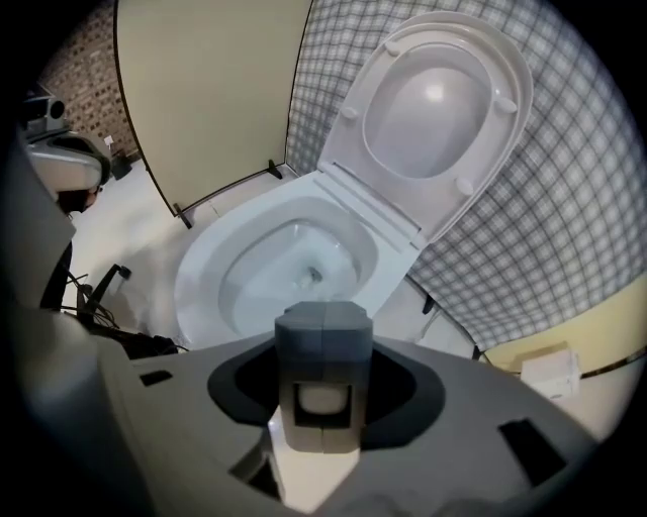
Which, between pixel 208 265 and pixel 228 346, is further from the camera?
pixel 208 265

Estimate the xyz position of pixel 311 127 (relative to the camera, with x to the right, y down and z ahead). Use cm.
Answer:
(-7.0, -72.6, 70.6)

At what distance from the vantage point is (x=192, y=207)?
730mm

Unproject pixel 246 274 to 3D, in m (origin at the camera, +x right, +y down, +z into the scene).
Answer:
(-0.211, 0.047, 0.384)

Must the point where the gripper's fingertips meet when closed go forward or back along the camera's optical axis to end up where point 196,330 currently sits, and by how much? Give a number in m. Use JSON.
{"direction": "forward", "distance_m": 0.066}

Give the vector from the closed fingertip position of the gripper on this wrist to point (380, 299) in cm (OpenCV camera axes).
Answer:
(11.1, 2.6, 16.2)

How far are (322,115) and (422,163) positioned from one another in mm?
631

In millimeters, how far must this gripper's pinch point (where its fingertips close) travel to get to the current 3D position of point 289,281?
397

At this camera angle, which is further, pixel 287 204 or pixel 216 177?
pixel 216 177

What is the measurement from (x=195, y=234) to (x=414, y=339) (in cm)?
127.4

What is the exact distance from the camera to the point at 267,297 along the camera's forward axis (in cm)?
42.2

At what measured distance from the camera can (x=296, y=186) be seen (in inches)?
14.78

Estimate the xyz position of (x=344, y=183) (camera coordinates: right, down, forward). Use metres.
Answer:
(0.053, -0.195, 0.380)

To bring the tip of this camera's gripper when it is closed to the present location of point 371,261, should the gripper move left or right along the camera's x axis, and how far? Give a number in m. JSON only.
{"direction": "right", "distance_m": 0.114}

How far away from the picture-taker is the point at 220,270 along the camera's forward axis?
273 mm

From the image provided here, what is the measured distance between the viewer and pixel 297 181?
386 millimetres

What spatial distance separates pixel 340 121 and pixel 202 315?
502 mm

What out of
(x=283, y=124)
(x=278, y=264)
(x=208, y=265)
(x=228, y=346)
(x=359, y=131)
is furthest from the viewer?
(x=283, y=124)

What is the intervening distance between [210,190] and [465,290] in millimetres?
1508

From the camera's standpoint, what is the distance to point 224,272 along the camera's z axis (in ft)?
0.957

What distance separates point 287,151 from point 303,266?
96.5cm

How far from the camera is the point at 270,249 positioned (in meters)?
0.434

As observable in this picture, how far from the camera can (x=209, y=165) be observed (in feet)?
2.178

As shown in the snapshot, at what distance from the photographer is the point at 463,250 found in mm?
500

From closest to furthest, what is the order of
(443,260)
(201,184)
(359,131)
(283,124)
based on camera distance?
(359,131), (443,260), (201,184), (283,124)

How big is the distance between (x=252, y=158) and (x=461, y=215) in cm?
112.7
